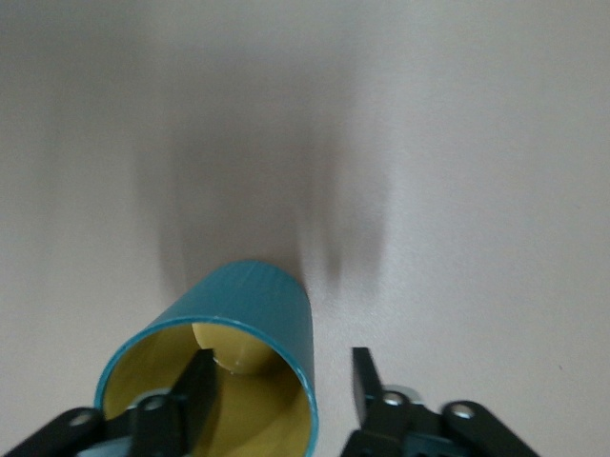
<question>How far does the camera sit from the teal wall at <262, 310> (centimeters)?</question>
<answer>The depth is 14.1 centimeters.</answer>
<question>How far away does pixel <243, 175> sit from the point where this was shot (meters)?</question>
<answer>It's roughly 0.211 meters from the lens.</answer>
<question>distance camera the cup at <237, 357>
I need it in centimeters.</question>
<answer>Estimated at 21.1 centimeters.</answer>
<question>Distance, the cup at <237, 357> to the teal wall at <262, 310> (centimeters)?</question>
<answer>Around 8.4 centimeters.</answer>
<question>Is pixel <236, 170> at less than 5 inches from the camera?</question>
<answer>No.</answer>
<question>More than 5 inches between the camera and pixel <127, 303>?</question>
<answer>Yes.</answer>
